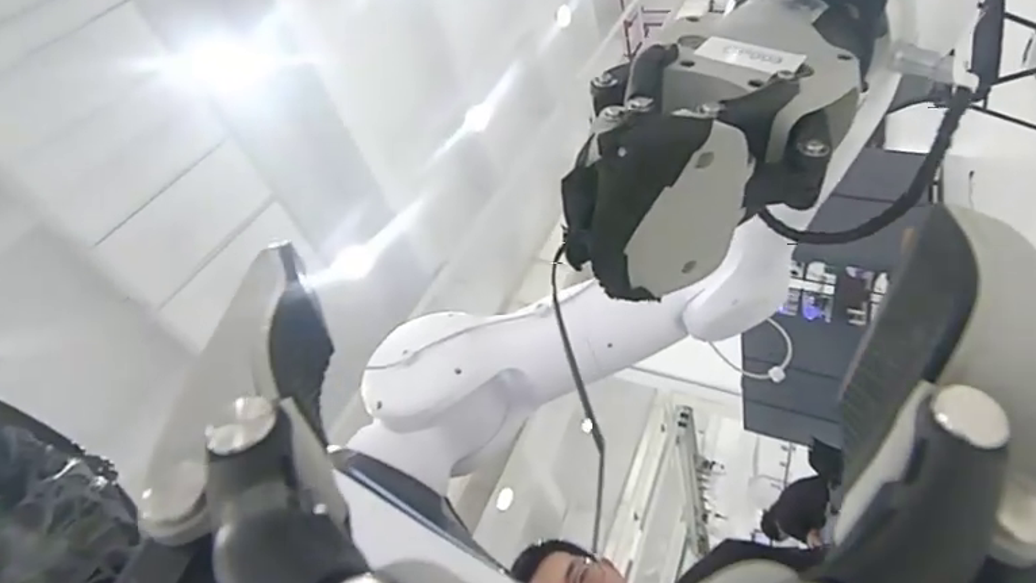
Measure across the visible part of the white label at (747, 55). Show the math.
True span ≈ 3.5 cm
Opposite edges: (701, 46), (800, 67)
Apparent span = √((800 - 701)² + (67 - 46)²) = 101 px
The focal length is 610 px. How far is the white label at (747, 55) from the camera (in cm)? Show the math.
Depth = focal length · true span / apparent span = 610 · 3.5 / 101 = 21.1 cm
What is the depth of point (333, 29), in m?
5.645
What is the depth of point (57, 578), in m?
0.438
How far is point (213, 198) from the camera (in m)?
5.183
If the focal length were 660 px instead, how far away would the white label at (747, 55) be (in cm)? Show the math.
Depth = focal length · true span / apparent span = 660 · 3.5 / 101 = 22.9 cm
